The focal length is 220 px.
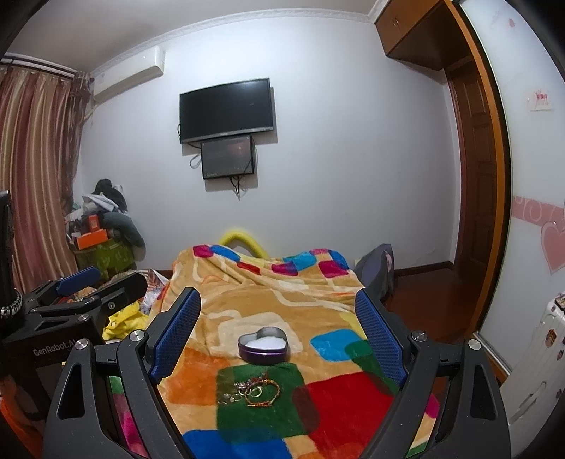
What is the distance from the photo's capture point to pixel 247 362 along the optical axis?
1.200 ft

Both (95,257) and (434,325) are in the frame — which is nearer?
(434,325)

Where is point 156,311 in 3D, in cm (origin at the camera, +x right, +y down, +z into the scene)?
(-42.8, 28.3, 67.0)

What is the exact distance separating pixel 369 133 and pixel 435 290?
4.581 ft

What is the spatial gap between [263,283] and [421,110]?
1.919 meters

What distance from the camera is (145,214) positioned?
164.4 centimetres

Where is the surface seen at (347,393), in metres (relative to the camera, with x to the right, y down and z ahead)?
(0.111, 0.246, 0.257)

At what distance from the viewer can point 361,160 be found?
59.31 inches

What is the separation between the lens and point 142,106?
141.7 cm

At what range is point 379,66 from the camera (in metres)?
1.289

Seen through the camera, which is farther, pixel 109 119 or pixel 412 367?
pixel 109 119

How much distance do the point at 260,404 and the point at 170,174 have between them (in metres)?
1.710

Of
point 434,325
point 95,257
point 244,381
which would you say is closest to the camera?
point 244,381

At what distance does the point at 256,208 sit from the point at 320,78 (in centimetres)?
115.9

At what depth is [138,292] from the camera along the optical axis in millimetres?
126

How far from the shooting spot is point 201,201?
5.295 feet

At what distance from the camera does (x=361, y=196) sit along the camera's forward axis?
5.165 ft
